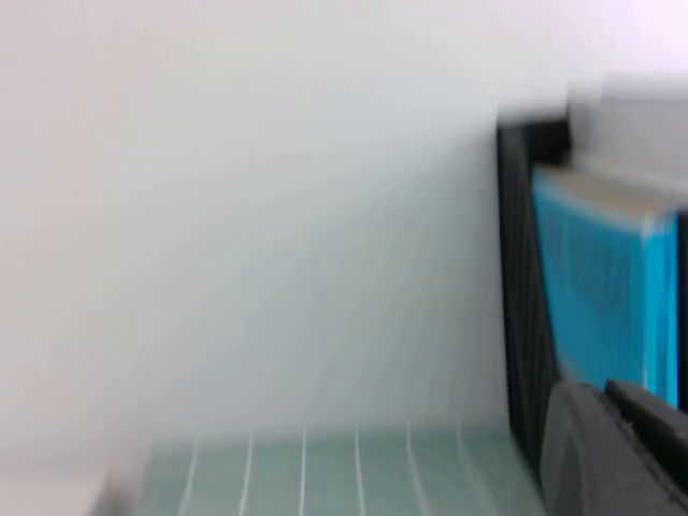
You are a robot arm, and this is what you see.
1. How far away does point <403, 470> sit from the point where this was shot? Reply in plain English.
56.0 cm, roughly.
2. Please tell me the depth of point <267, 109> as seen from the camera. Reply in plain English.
That's 56.4 cm.
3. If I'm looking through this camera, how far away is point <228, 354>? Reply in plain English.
Point <228, 354> sits about 62.6 cm away.
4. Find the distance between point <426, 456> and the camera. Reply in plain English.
Point <426, 456> sits about 57.8 cm away.
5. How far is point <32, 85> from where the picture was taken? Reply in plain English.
It's 54.5 cm away.
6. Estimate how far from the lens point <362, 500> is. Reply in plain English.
The depth is 52.1 cm.
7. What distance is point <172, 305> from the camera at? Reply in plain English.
It's about 60.9 cm away.
